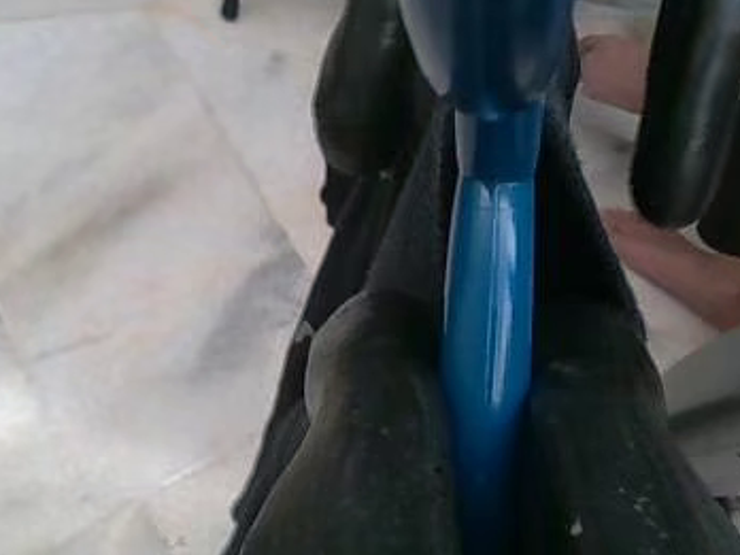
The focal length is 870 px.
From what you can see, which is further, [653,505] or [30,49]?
[30,49]

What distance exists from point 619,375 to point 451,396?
15 millimetres

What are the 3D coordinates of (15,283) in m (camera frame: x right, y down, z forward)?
(-0.372, 0.007, 0.924)

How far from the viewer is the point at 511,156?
0.07 meters

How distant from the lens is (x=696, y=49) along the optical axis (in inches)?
5.53

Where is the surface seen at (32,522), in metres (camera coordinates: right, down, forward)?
(-0.308, 0.225, 0.801)

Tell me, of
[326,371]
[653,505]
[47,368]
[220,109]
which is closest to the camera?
[653,505]

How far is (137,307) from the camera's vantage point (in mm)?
926

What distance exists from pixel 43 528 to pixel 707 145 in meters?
0.79

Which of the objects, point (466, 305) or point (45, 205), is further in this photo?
point (45, 205)

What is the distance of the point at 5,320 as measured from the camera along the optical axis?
902 mm

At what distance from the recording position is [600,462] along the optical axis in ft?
0.21

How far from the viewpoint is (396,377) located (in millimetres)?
76

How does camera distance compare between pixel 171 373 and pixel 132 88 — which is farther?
pixel 132 88

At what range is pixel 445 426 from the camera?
73mm

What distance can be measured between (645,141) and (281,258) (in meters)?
0.84

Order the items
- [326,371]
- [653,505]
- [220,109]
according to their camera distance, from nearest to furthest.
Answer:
[653,505] → [326,371] → [220,109]

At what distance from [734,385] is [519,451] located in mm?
392

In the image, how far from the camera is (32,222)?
0.96 m

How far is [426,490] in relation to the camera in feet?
0.21

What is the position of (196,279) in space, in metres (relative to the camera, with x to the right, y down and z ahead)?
(-0.188, 0.003, 0.953)

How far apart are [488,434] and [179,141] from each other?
1.01 metres

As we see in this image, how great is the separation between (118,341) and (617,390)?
34.57 inches
